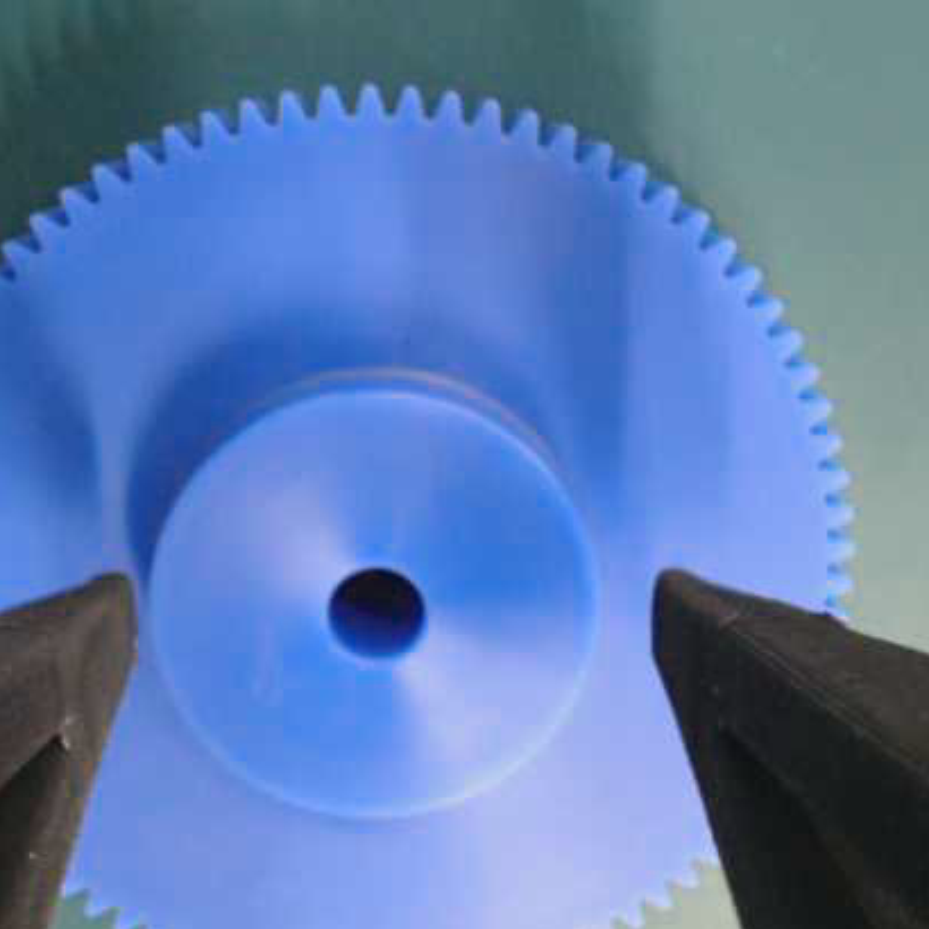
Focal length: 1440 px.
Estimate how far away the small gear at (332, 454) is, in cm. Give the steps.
Real size ≈ 12.1 cm
Edges: (132, 145), (636, 922)
Size in pixels = √((636 - 132)² + (922 - 145)²) = 926 px
Distance from the camera = focal length × real size / size in pixels = 1440 × 12.1 / 926 = 18.8 cm
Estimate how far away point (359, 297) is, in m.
0.174
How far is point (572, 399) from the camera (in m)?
0.178
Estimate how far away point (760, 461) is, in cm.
18.2
